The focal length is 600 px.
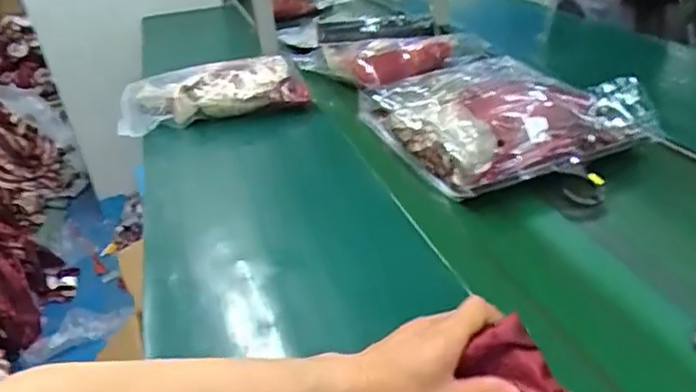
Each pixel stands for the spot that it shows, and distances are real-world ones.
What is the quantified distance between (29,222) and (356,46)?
194.3 cm

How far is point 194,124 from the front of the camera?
1.176 meters

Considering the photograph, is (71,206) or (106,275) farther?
(71,206)

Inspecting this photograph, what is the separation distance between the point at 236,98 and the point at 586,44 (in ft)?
3.026

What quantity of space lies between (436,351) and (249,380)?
0.158m

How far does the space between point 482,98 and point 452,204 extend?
18.0 centimetres

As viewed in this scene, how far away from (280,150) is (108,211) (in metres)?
1.402

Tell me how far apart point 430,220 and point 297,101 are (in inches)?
17.27

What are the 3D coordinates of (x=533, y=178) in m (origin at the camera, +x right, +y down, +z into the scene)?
(0.237, -0.023, 0.772)

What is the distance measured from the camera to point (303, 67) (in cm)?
137.0

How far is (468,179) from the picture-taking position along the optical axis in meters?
0.781

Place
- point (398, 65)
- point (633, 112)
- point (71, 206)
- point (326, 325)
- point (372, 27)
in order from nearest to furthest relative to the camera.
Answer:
point (633, 112) < point (326, 325) < point (398, 65) < point (372, 27) < point (71, 206)

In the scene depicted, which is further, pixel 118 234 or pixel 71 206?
pixel 71 206

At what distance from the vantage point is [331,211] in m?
1.380

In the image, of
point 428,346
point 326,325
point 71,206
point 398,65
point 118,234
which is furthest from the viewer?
point 71,206

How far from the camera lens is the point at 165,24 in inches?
83.09

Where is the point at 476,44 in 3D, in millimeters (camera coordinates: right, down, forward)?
(249, -293, 1165)

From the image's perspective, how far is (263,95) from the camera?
112.6 centimetres

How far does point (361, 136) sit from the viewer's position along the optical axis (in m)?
1.137

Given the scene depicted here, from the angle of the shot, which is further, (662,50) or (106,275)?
(106,275)

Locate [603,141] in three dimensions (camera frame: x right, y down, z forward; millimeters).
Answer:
(336, -72, 798)

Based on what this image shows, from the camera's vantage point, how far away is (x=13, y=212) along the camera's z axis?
2514 mm

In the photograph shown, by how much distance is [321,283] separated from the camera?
89.9cm
